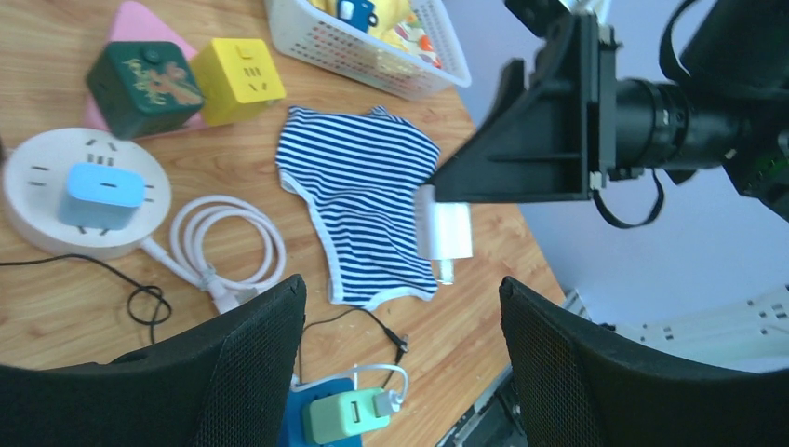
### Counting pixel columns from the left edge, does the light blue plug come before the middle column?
yes

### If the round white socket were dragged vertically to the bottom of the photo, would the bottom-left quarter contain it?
yes

